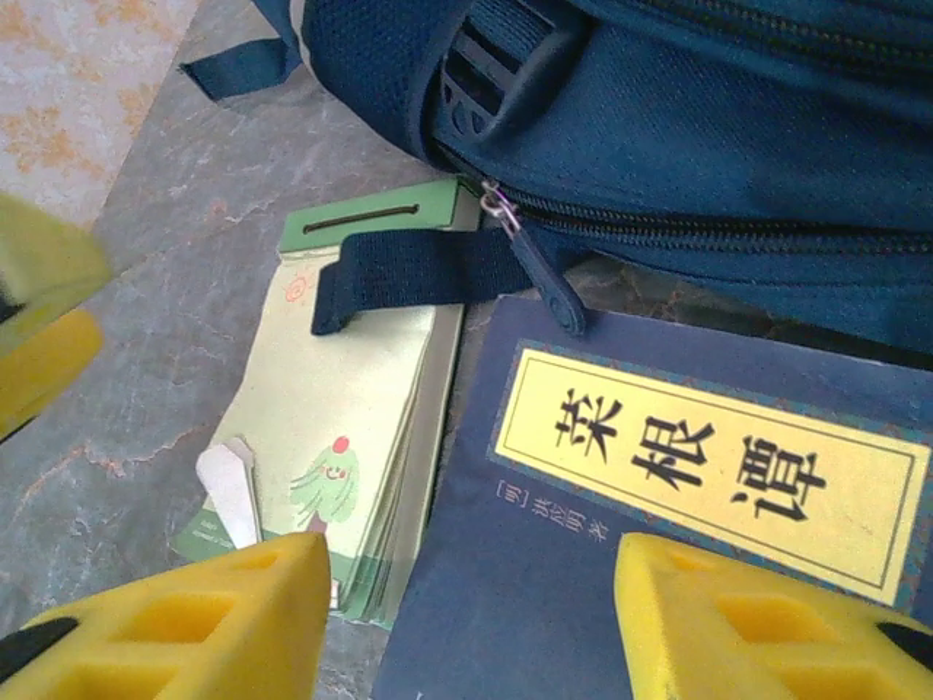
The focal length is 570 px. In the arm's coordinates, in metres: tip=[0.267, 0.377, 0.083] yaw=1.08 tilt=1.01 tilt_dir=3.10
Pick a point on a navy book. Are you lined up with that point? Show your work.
Navy book: pixel (656, 511)
Going straight down, the gripper lands at: (604, 568)
Offset right in the picture ≈ 0.014 m
Offset up in the picture ≈ 0.012 m
Picture right, in the arm's axes = (cos(yaw), sin(yaw)) = (cos(1.08), sin(1.08)) = (0.471, 0.882)
Picture up, in the arm's axes = (-sin(yaw), cos(yaw)) = (-0.882, 0.471)
Move = offset right * picture right + offset up * picture up = 0.014 * (0.471, 0.882) + 0.012 * (-0.882, 0.471) = (-0.004, 0.018) m
Goal = tip + move = (0.267, 0.377) + (-0.004, 0.018) = (0.263, 0.395) m
Distance to move = sqrt((-0.004)^2 + 0.018^2) = 0.018 m
Lined up (within 0.02 m)? 0.018 < 0.02, so yes
